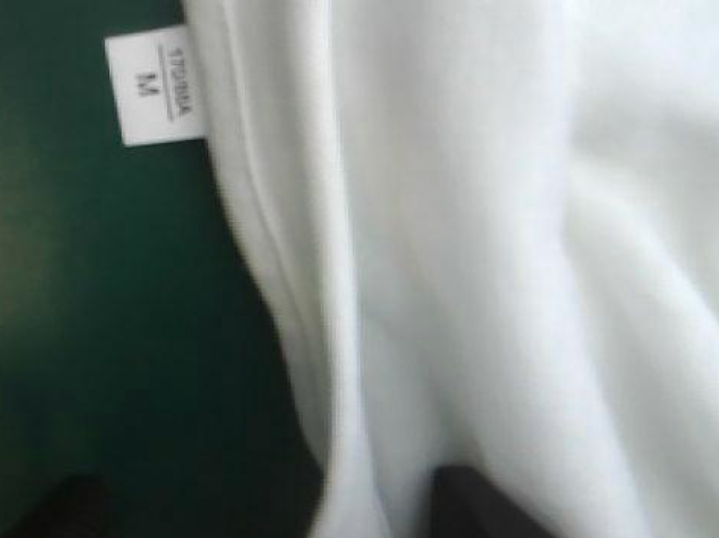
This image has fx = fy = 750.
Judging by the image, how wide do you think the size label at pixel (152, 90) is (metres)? 0.011 metres
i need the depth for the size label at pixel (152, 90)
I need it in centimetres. 10.7 centimetres
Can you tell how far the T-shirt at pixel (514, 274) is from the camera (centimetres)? 10.6 centimetres
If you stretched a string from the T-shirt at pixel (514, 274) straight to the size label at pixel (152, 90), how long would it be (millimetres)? 57 millimetres
